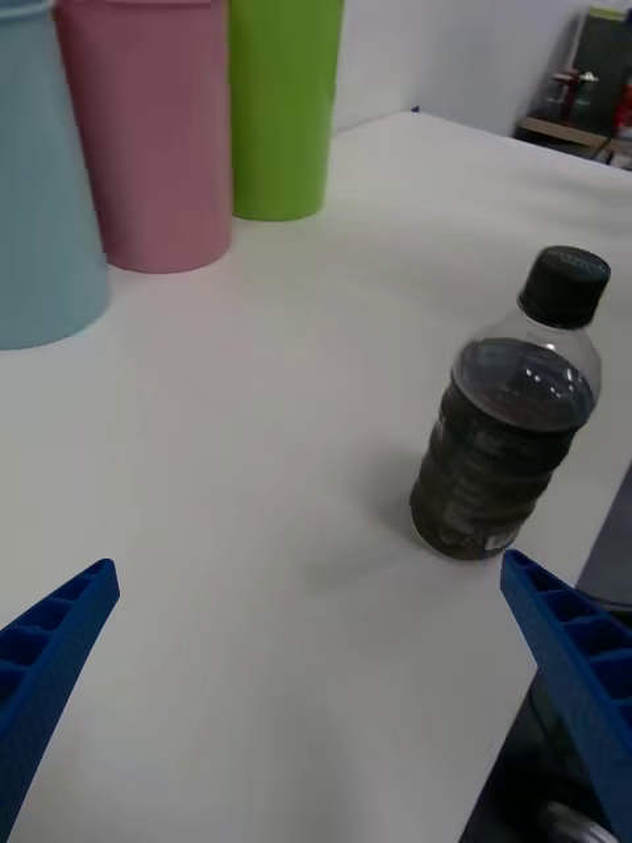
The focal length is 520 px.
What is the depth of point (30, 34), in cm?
31.7
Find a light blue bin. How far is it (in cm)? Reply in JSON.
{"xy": [40, 185], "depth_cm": 36.2}
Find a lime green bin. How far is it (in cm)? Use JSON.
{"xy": [282, 106], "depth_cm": 53.5}
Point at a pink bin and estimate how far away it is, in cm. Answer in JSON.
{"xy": [153, 132], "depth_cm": 42.9}
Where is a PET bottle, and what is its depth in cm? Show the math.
Pixel: (514, 428)
Endpoints: (453, 365), (573, 438)
Apparent span = √((573 - 453)² + (438 - 365)²) = 140 px
Real span ≈ 6.5 cm
Depth = focal length × real span / apparent span = 520 × 6.5 / 140 = 24.1 cm
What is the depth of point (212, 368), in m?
0.428
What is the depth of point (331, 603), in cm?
29.1
